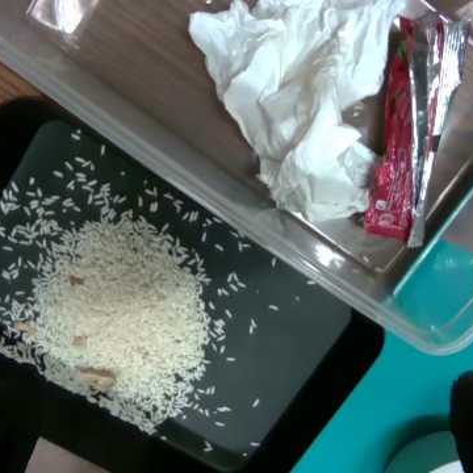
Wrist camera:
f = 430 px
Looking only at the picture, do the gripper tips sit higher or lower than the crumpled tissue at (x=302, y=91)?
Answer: lower
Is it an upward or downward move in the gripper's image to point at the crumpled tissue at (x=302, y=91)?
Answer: up
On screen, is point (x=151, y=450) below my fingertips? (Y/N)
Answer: Y
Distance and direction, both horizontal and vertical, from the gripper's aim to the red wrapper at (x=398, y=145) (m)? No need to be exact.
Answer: right: 0.09, then up: 0.01
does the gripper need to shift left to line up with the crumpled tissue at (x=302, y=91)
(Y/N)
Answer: N
